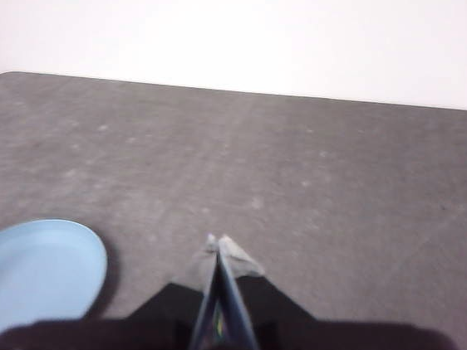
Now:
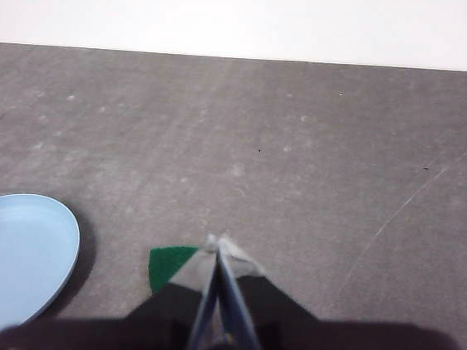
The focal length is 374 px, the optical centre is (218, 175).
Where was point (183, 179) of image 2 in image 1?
[204, 210]
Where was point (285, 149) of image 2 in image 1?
[304, 184]
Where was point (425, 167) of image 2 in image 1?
[443, 207]
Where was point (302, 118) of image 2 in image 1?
[322, 153]
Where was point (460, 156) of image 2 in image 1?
out of view
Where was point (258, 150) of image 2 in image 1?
[278, 184]
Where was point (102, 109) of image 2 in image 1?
[131, 139]
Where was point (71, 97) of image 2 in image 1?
[103, 127]
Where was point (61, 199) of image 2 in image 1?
[90, 225]
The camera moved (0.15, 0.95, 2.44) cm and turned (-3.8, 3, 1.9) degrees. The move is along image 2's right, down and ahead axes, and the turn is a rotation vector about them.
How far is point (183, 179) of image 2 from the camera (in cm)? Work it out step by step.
In image 1: (204, 210)
Lens distortion: small
With the camera's turn undone = (204, 210) rotated by (3.8, -3, -1.9) degrees = (185, 186)
Parallax in y = 186 − 179 = 7 px, too small to triangulate
Estimated depth ≈ 51.6 cm
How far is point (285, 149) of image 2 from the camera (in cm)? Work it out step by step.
In image 1: (304, 184)
Lens distortion: small
With the camera's turn undone = (304, 184) rotated by (3.8, -3, -1.9) degrees = (284, 157)
Parallax in y = 157 − 149 = 8 px, too small to triangulate
Estimated depth ≈ 55.0 cm
